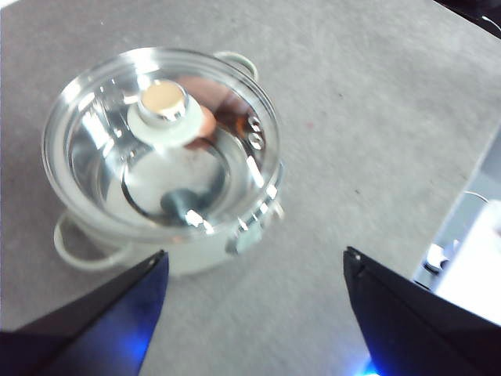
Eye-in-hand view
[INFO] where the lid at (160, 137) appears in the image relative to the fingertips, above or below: Above
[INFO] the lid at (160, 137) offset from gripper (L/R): Left by 9.0 centimetres
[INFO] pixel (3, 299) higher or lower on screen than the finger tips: Lower
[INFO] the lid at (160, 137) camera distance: 33.4 centimetres
